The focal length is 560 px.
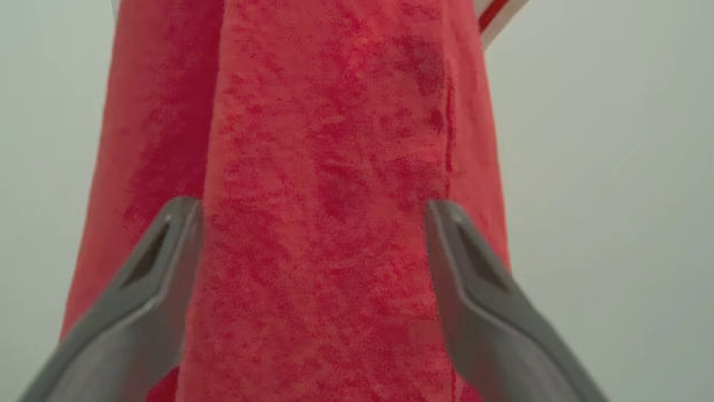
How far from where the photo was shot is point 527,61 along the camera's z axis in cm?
62.9

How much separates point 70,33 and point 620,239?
2.199 feet

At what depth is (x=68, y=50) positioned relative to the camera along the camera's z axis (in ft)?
2.063

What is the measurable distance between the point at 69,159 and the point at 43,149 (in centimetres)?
4.3

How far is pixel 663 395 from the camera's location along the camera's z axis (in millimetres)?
677

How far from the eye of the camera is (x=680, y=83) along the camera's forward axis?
1.900 ft

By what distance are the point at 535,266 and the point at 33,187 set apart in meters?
0.619

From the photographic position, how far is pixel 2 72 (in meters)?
0.557

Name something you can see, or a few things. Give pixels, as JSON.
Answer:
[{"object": "red cloth", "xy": [317, 102]}]

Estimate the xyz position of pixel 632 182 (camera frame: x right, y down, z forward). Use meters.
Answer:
(0.296, -0.020, 0.625)

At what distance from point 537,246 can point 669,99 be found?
21.1 centimetres

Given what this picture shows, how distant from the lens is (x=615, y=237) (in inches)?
25.57

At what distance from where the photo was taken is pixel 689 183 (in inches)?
23.76

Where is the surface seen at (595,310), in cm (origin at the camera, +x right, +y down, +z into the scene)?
(28.2, 13.0, 68.2)

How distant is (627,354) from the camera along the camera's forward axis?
0.681 meters
